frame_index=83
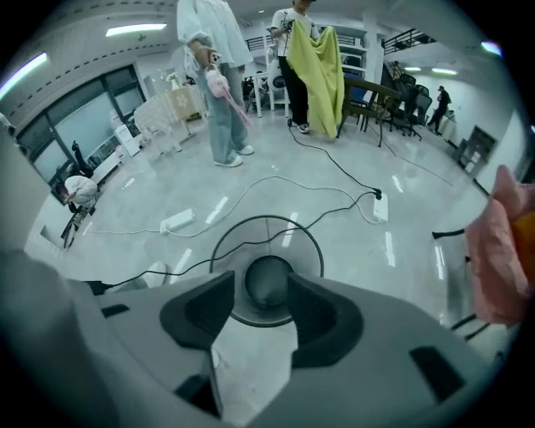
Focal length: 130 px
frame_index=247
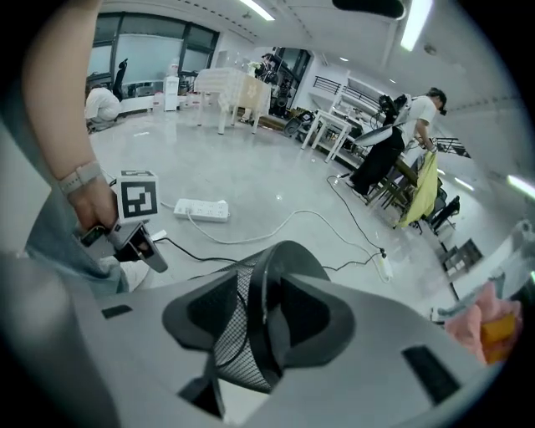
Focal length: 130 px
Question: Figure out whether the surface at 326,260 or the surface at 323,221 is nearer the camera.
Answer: the surface at 326,260

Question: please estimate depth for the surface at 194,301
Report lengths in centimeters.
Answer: about 6.1 cm

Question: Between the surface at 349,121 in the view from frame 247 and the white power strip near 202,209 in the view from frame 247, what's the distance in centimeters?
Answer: about 325.4 cm

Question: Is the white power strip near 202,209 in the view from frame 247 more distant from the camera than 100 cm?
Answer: no

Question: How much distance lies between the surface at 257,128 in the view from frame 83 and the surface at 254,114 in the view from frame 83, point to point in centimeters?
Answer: about 114.7 cm

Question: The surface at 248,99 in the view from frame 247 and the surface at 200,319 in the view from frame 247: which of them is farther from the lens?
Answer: the surface at 248,99 in the view from frame 247

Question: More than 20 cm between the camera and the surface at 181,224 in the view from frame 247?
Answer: yes

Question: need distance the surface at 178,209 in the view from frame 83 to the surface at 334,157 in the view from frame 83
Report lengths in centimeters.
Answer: about 121.5 cm

